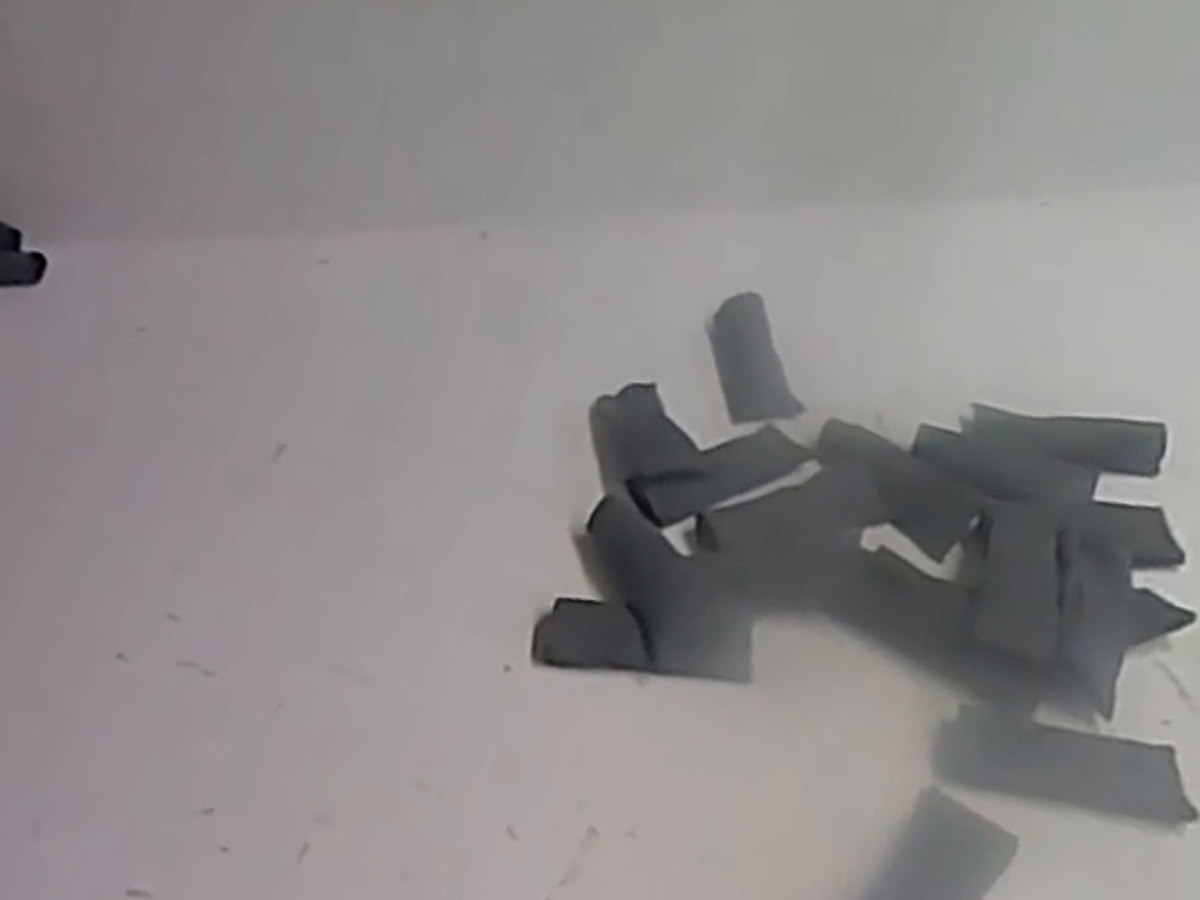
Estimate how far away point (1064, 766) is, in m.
0.574
